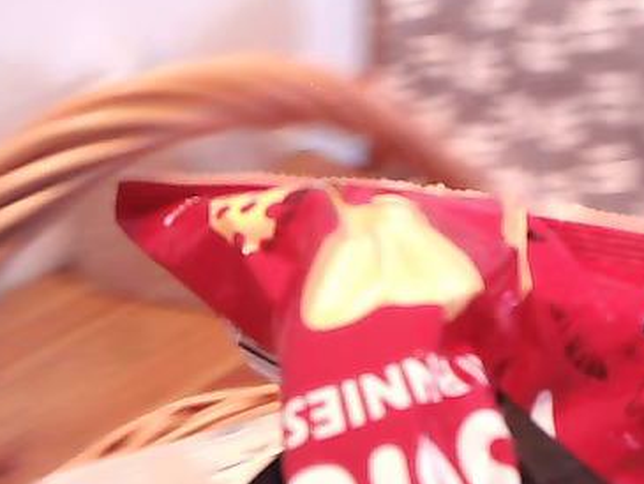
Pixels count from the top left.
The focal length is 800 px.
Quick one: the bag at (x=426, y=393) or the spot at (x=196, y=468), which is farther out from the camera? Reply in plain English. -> Given the spot at (x=196, y=468) and the bag at (x=426, y=393), the farther one from the lens is the spot at (x=196, y=468).
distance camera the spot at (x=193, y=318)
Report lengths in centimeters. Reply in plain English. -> From the lens, the spot at (x=193, y=318) is about 54.1 cm away.
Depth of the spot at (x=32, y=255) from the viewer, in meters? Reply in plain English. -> The spot at (x=32, y=255) is at a depth of 0.587 m.
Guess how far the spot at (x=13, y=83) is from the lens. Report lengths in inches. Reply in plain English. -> Along the camera's viewing axis, the spot at (x=13, y=83) is 21.0 in out.
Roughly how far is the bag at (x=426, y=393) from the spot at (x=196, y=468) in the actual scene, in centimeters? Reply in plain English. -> Going straight from the bag at (x=426, y=393) to the spot at (x=196, y=468) covers 17.1 cm.
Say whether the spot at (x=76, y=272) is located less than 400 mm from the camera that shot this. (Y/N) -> N
